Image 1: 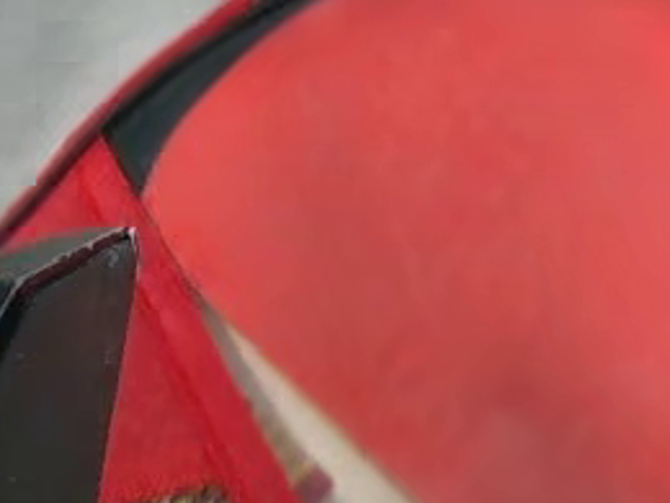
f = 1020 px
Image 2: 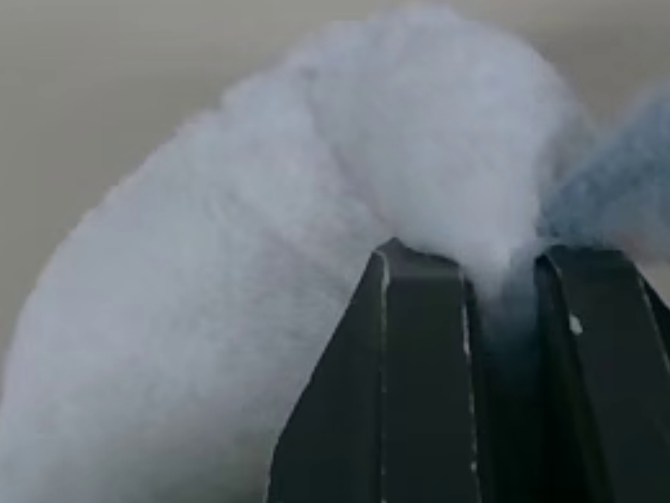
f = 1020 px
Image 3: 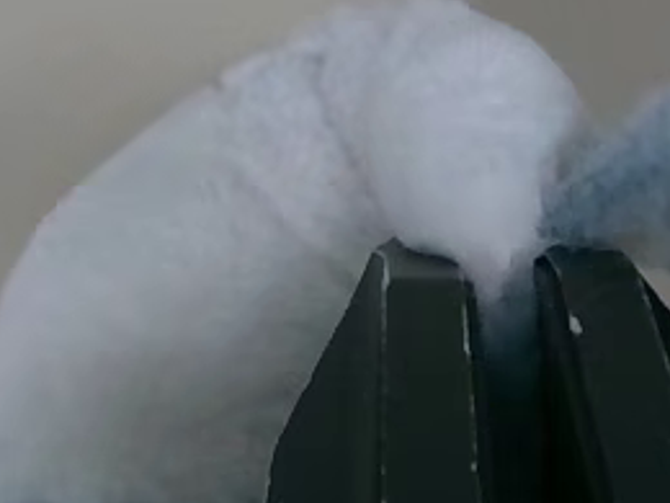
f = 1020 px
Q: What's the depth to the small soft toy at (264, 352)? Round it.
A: 4 inches
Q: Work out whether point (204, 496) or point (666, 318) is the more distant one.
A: point (204, 496)
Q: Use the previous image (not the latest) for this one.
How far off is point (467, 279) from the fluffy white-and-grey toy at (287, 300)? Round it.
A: 1 inch
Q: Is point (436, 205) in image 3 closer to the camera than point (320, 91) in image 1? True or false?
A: true
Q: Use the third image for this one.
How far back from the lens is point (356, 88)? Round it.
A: 4 inches
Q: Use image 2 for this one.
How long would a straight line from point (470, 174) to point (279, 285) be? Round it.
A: 1 inch
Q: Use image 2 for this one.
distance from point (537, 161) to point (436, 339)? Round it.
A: 1 inch
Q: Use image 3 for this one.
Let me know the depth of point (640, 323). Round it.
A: 3 inches
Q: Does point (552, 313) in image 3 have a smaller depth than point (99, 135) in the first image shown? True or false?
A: true
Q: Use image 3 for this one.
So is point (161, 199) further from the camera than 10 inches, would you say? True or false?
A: false
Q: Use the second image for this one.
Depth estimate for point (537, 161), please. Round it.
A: 3 inches
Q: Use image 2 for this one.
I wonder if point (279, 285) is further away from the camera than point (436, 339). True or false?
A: true
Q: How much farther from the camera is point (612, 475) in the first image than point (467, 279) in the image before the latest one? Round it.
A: 4 inches
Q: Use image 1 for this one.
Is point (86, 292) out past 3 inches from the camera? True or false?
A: true
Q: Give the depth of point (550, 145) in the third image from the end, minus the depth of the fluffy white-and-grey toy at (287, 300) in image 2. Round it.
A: 5 inches
